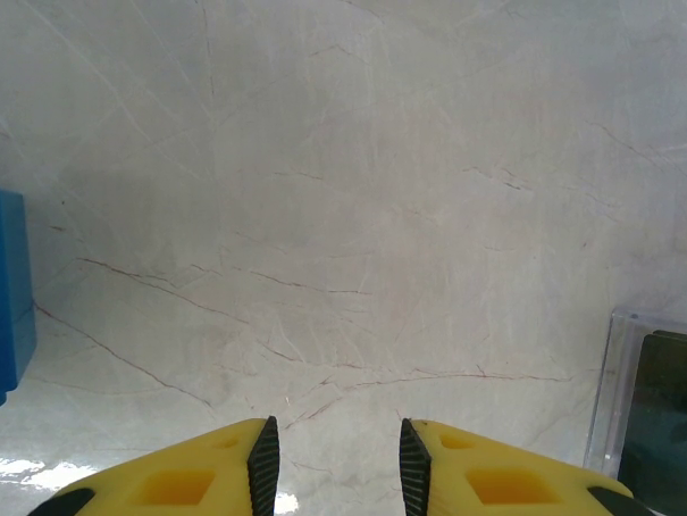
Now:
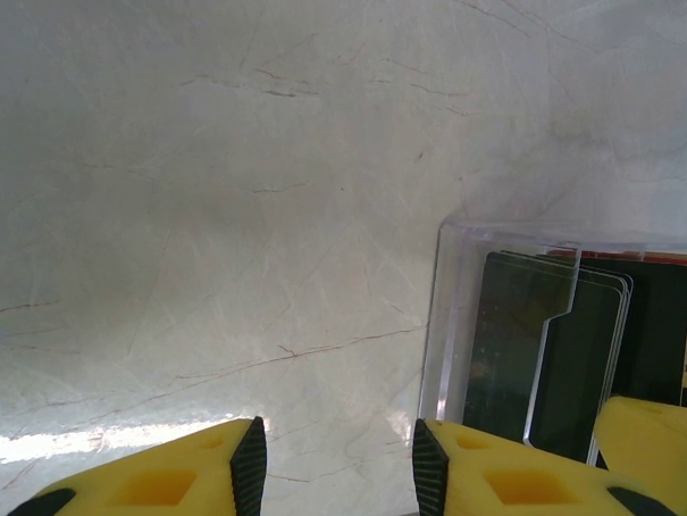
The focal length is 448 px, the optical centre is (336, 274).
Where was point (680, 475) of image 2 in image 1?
out of view
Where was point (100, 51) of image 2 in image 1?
[430, 144]
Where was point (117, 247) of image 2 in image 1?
[408, 265]
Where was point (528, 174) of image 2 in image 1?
[654, 275]
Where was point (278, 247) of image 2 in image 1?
[491, 289]
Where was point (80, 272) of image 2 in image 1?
[386, 277]
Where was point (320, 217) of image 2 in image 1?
[518, 275]
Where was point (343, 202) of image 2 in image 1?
[533, 267]
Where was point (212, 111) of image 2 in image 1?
[475, 190]
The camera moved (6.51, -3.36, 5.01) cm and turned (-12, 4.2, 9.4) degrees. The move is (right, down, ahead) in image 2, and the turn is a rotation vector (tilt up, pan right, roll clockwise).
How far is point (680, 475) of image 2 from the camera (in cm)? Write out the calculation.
Same point in image 1: out of view, so can't triangulate
Depth by eye ≈ 10.7 cm
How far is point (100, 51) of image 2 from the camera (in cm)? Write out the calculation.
Same point in image 1: (430, 144)
Lens distortion: small
Without the rotation = (430, 144) rotated by (12, -4.2, -9.4) degrees = (371, 24)
Parallax in x = 371 − 100 = 271 px
Pixels from centre = 371 − 336 = 35 px
Depth = (focal length × move right − pixels from centre × move ahead) / parallax = (448 × 6.51 − 35 × 5.01) / 271 = (2916.48 − 175.35) / 271 = 2741.13 / 271 = 10.1 cm
